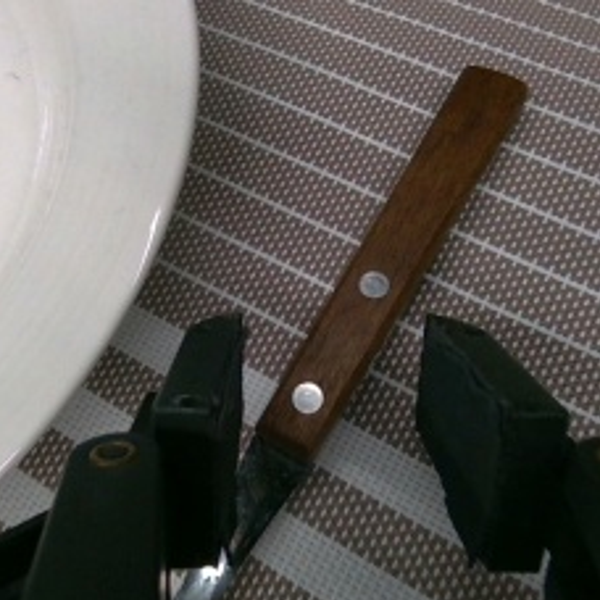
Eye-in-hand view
depth reading for the brown wooden handle at 475,117: 13 centimetres
